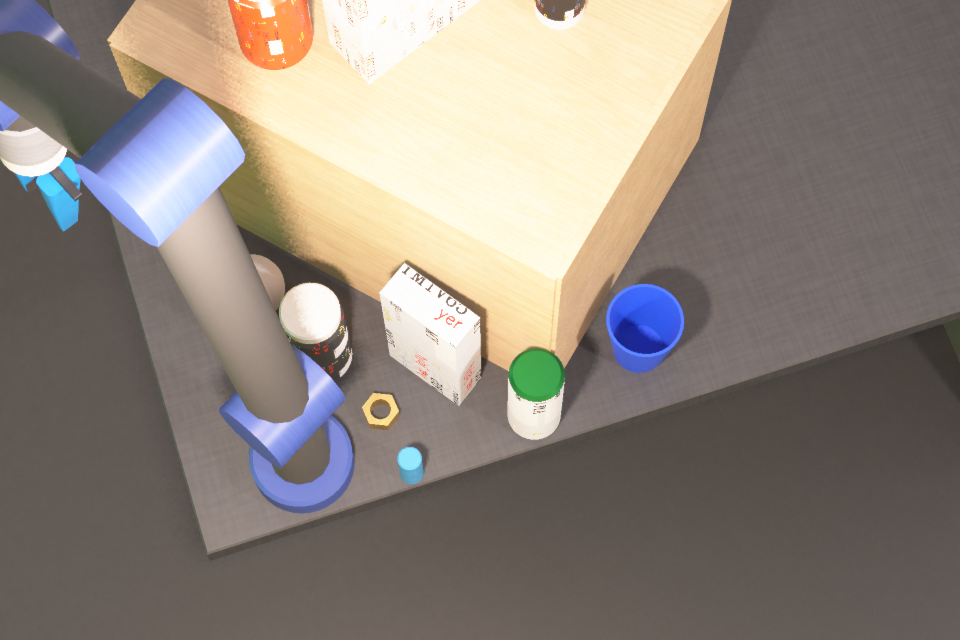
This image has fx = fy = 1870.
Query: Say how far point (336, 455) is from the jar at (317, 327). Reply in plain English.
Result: My estimate is 0.14m.
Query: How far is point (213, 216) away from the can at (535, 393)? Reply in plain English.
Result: Roughly 0.52m in a straight line.
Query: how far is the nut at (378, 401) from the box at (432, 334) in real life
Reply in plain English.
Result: approx 0.17m
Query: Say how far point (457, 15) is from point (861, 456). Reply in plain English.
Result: Estimated: 1.27m.
